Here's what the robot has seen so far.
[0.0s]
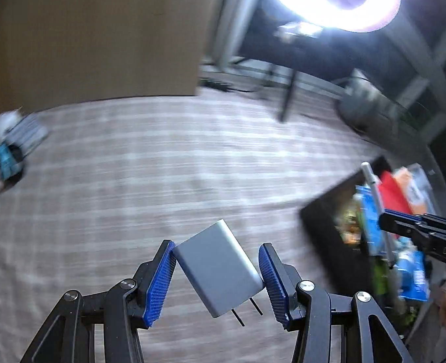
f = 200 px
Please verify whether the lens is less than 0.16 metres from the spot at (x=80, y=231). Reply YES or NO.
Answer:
NO
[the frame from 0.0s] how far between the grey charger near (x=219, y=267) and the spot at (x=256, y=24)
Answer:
0.51 metres
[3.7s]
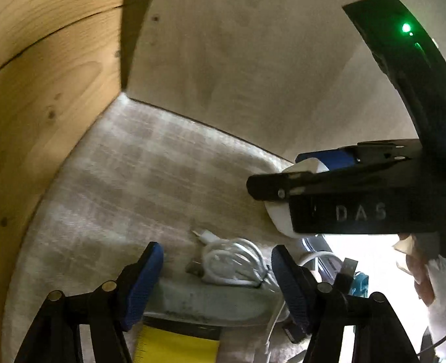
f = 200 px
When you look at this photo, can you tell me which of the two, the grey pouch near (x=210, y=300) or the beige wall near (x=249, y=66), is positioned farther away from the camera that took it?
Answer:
the beige wall
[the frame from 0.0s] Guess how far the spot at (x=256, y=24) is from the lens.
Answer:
0.37 metres
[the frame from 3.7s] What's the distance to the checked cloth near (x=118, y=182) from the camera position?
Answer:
0.16 metres
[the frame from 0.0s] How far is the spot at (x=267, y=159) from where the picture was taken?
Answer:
0.35 metres
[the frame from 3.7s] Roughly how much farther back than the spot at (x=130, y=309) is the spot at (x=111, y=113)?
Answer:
0.12 metres
